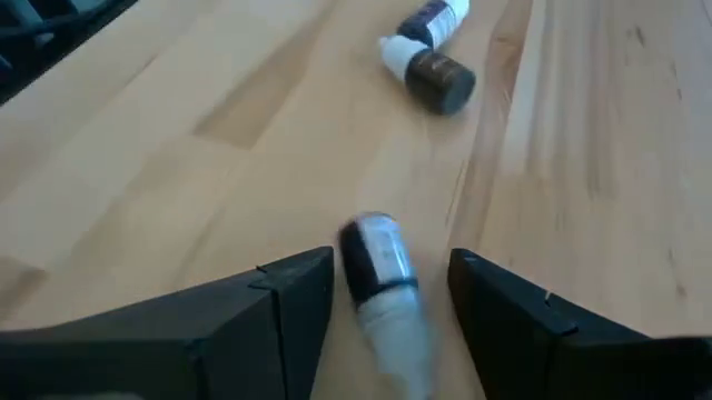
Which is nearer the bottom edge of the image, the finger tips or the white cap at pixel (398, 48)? the finger tips
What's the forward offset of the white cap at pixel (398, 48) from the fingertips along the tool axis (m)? 0.074 m
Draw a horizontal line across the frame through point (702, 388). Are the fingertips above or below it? above
